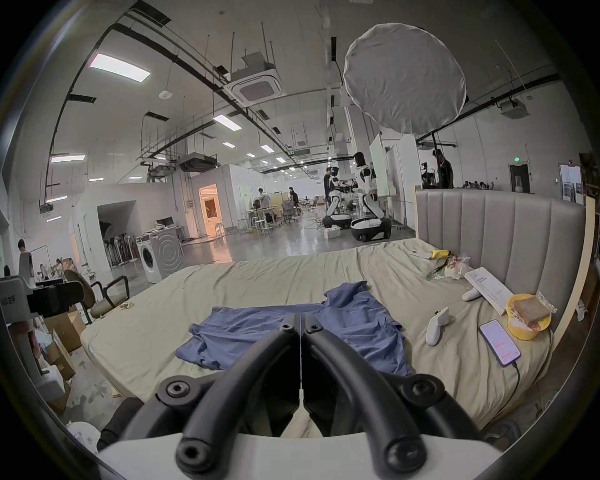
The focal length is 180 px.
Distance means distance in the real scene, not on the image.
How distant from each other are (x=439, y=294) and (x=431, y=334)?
22.9 cm

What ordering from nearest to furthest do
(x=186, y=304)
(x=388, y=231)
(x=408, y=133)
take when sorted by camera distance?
(x=186, y=304) → (x=408, y=133) → (x=388, y=231)

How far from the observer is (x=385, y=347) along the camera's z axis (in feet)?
1.099

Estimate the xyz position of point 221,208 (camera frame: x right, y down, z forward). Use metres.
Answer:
(-3.424, -1.364, 7.114)

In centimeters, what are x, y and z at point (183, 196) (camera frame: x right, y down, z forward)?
(-516.5, -193.6, 661.5)

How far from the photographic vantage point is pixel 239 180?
23.408 ft

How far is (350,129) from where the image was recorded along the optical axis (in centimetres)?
540.6

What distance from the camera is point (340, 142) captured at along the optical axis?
22.211 ft

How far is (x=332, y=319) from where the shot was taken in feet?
1.690

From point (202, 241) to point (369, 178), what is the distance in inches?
239.70

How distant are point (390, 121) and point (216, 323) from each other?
1589 millimetres

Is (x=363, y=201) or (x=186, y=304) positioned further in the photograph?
(x=363, y=201)

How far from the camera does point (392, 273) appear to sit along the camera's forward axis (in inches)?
28.67

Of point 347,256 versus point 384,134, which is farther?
point 384,134

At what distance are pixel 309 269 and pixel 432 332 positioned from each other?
0.693 m

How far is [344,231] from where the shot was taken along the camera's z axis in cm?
396.9

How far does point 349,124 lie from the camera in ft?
17.508

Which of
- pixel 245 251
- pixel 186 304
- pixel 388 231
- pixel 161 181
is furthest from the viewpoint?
pixel 161 181

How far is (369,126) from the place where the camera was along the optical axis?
5.123 meters

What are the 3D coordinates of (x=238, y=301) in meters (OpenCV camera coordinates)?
(-0.268, 0.268, 0.718)

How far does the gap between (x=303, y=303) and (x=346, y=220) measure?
3628mm

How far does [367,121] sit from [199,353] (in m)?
7.040

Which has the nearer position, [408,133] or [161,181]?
[408,133]
